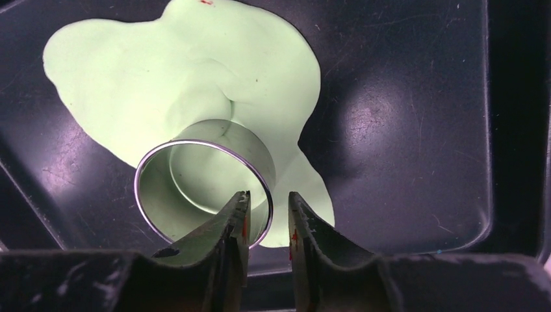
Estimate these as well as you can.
(1) Is it the case that the point at (58,209) lies farther from the camera than the point at (412,189)?
Options: Yes | No
Solution: Yes
(2) What's the depth to the point at (335,102)?
Options: 11 cm | 15 cm | 8 cm
Solution: 15 cm
(3) What is the distance between the point at (95,56) and the point at (412,189), measured point to point?
Options: 150 cm | 76 cm | 20 cm | 39 cm
Solution: 20 cm
(4) Need depth of the point at (186,79) from the camera.
Options: 30 cm | 15 cm
Solution: 15 cm
(5) Can you estimate how far the point at (335,102) is from the point at (58,209)?
Options: 4 cm | 7 cm | 12 cm | 22 cm
Solution: 22 cm
(6) From the camera, how far is the point at (95,56)?
Options: 26 cm | 16 cm | 6 cm | 9 cm
Solution: 16 cm
(7) How far away does the point at (182,148) sit from the point where this was shot?
Options: 9 cm | 17 cm | 62 cm | 33 cm
Solution: 17 cm
(8) How far is the point at (70,255) from where the picture was taken?
Options: 5 cm | 3 cm
Solution: 3 cm
